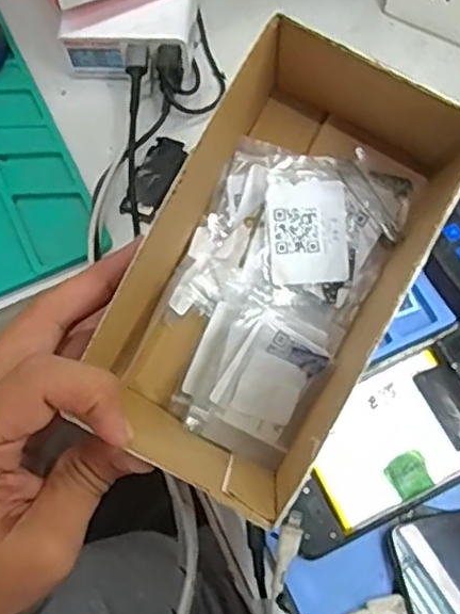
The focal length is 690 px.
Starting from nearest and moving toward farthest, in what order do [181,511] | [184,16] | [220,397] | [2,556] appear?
[2,556]
[220,397]
[181,511]
[184,16]

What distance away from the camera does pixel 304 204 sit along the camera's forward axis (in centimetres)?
33.7

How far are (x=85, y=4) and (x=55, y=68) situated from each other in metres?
0.059

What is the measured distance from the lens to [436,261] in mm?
385

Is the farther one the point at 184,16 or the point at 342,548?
the point at 184,16

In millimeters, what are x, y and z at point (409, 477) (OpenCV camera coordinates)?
(92, 87, 353)

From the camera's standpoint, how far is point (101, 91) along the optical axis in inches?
19.07

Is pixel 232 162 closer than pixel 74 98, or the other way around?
pixel 232 162

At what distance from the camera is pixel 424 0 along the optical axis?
0.487 metres

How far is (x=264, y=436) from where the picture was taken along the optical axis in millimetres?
337

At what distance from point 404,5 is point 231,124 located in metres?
0.275

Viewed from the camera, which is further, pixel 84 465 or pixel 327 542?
pixel 327 542

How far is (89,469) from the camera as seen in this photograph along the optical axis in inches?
11.16

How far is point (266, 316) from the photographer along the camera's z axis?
0.335 metres

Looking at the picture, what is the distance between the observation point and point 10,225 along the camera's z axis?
432mm

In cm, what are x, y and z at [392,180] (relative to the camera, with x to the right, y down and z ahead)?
(8.3, -6.5, 35.0)

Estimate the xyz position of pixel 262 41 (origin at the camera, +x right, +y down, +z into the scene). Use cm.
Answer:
(1.3, -10.4, 26.8)

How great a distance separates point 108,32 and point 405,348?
0.925 feet

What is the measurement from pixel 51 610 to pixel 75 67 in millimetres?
393

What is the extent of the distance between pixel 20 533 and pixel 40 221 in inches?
8.78

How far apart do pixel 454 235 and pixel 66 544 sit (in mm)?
261

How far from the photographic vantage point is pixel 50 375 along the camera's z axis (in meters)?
0.249

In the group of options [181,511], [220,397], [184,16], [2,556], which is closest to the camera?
[2,556]
